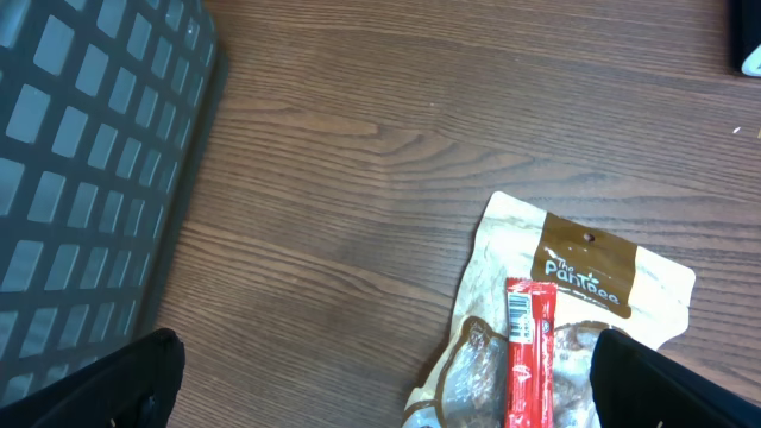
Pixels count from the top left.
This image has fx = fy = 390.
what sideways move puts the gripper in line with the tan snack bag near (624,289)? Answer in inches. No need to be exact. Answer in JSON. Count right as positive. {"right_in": 7}
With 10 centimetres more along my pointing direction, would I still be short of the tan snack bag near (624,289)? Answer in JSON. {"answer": true}
